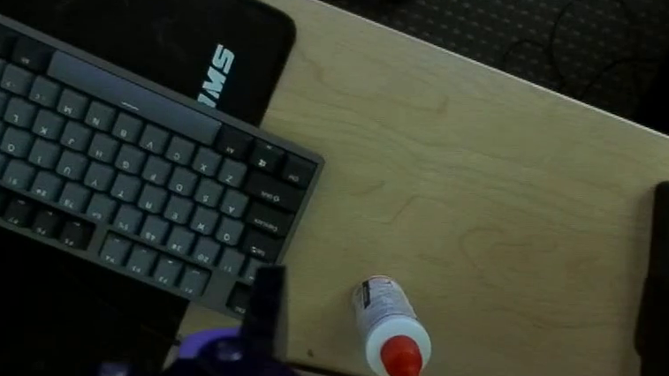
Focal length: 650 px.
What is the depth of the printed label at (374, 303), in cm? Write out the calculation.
True size ≈ 3.7 cm
Opposite edges: (355, 311), (404, 293)
Size in pixels = √((404 − 355)² + (311 − 293)²) = 52 px
Distance from the camera = focal length × true size / size in pixels = 650 × 3.7 / 52 = 46.2 cm
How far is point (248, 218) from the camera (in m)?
0.458
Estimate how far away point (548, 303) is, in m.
0.522
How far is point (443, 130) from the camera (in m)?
0.490
